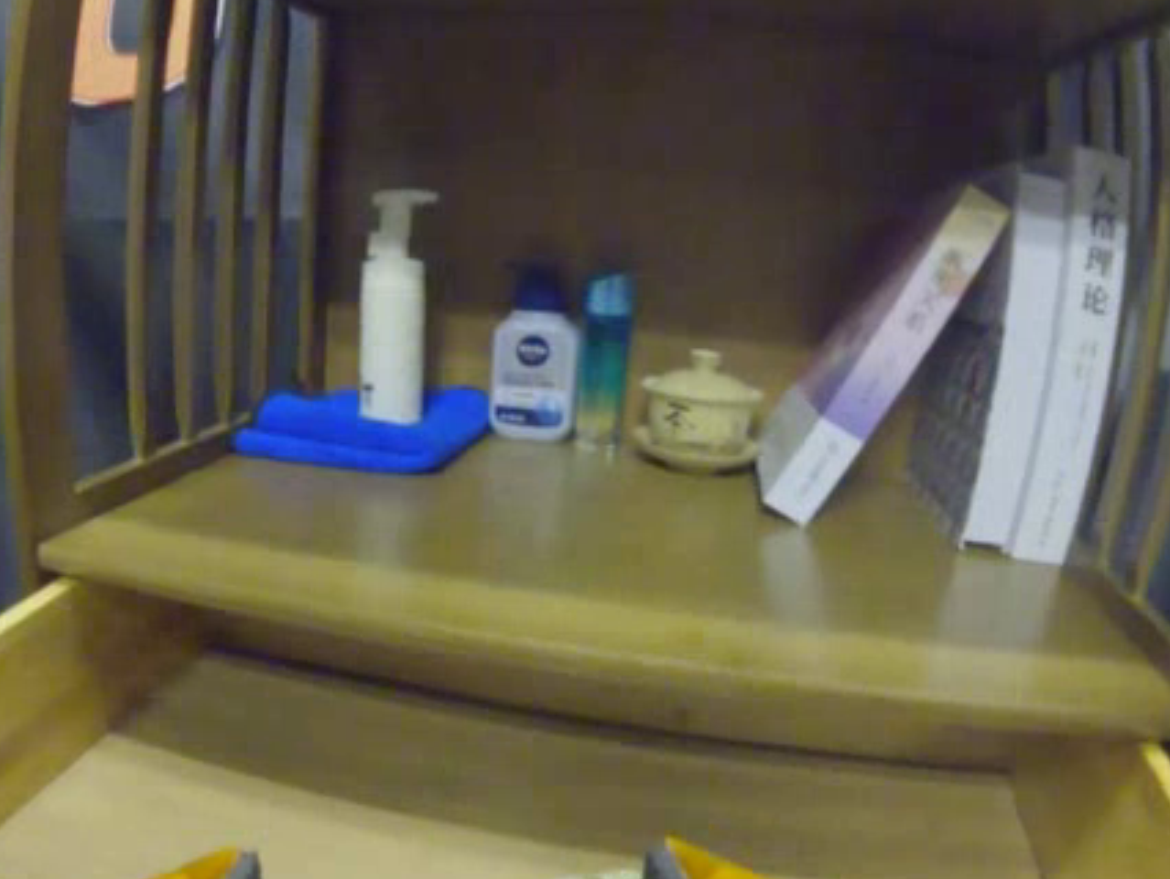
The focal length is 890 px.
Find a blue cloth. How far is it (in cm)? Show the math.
Pixel: (303, 427)
Edges: (239, 436), (484, 429)
Span in the image = sqrt((484 - 239)^2 + (436 - 429)^2) = 245 px
Actual span: about 16.5 cm
Distance from the camera = focal length * actual span / span in the image = 890 * 16.5 / 245 = 59.9 cm
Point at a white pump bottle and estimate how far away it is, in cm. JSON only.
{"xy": [391, 276], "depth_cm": 59.1}
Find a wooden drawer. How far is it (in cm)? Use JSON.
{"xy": [97, 751], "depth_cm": 42.0}
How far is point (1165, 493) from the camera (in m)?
0.331
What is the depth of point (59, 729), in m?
0.395
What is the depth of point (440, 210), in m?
0.635
